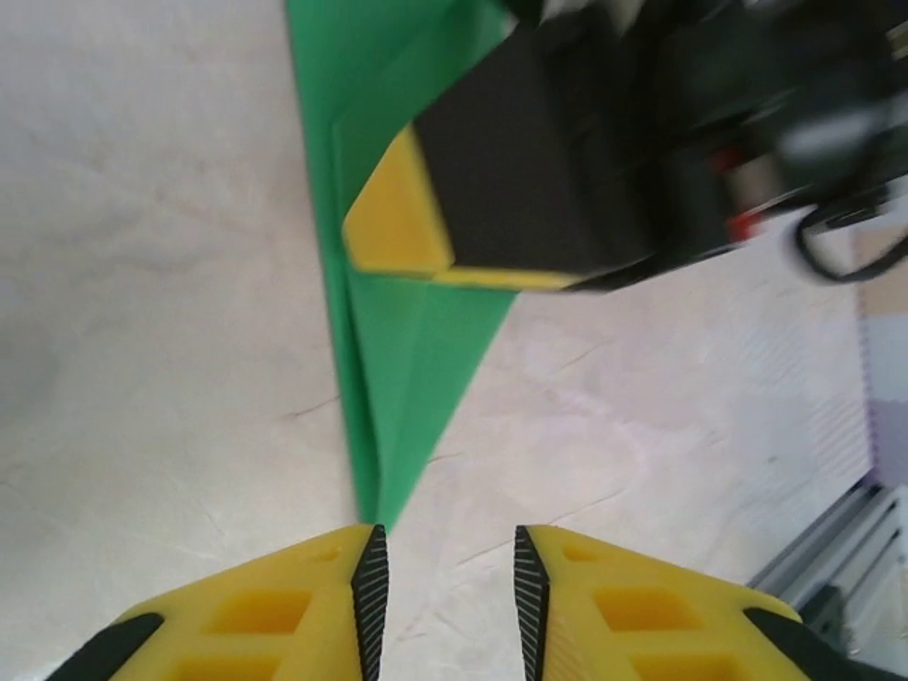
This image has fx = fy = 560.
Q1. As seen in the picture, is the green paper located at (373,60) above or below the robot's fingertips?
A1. above

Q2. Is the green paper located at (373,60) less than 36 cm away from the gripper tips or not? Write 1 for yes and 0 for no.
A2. 1

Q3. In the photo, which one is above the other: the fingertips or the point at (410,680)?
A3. the fingertips

